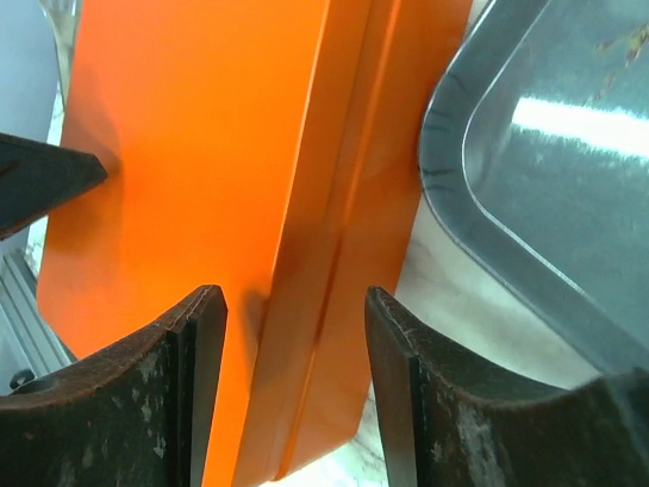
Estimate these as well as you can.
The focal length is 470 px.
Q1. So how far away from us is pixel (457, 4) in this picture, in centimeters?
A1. About 17.1 cm.

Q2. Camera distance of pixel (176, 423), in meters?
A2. About 0.095 m.

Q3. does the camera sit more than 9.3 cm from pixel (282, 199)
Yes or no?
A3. Yes.

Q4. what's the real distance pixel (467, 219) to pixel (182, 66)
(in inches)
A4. About 4.9 in.

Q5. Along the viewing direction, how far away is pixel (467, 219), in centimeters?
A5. About 17.6 cm.

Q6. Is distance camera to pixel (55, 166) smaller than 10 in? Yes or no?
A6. Yes.

